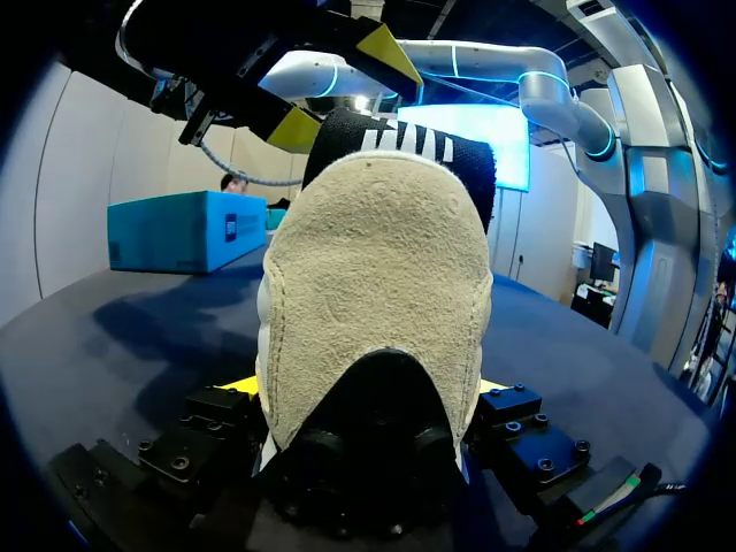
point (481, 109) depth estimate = 51.4 in
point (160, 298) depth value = 9.2 in
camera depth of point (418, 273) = 2.5 in
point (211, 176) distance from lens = 83.4 in
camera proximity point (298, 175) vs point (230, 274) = point (230, 274)
